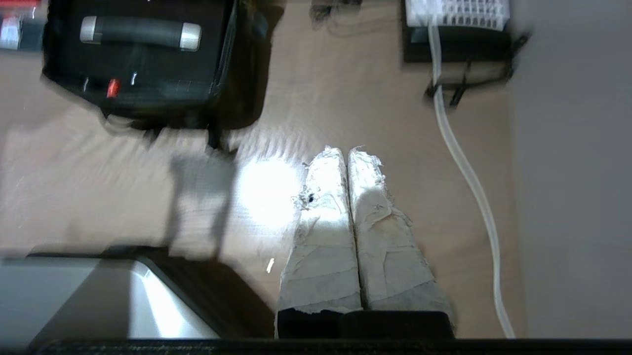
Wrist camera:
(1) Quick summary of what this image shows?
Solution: A gripper with two worn, whitish wrapped fingers points down at a shiny tan floor, with a black case with a handle at upper left, a dark and silver object at lower left, and a white cable running down the right from a white device.
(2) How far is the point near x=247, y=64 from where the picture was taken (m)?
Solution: 0.584
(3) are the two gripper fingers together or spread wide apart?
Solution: The gripper fingers are together, with just a thin gap between them.
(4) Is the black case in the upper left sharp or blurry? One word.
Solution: Blurry
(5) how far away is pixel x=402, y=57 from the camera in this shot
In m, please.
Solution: 0.669
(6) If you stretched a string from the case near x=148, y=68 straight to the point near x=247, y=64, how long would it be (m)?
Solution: 0.166
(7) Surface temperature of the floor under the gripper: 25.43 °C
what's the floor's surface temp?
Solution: The floor's surface temperature is 25.43 °C.
